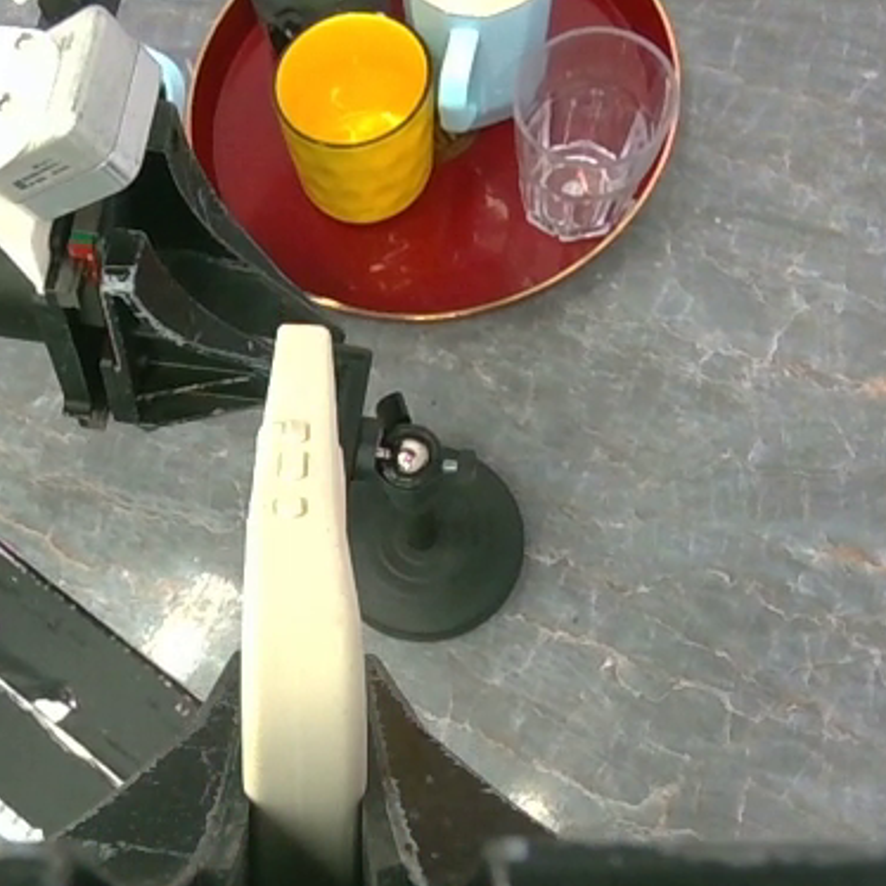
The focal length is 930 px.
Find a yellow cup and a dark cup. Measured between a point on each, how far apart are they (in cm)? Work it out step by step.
Yellow cup: at (354, 76), depth ≈ 53.1 cm
Dark cup: at (306, 3), depth ≈ 53.5 cm
Gap in the image plane ≈ 5.3 cm
Depth gap = 53.5 − 53.1 = 0.4 cm
Total distance = √(gap in the image plane² + depth gap²) = √(5.3² + 0.4²) = 5.3 cm
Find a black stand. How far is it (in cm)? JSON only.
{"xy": [437, 527], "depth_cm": 51.4}
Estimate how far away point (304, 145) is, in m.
0.505
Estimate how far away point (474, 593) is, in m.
0.511
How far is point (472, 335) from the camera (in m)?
0.557
